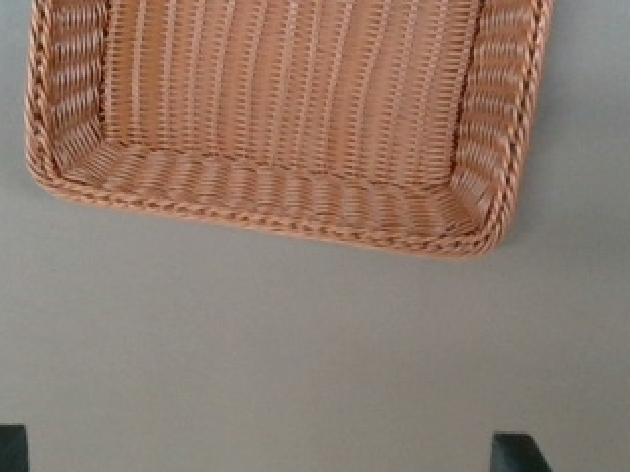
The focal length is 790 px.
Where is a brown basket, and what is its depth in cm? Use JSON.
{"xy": [292, 49], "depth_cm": 58.6}
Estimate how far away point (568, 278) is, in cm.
62.3
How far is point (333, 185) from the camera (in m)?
0.600
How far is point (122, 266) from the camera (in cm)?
62.9
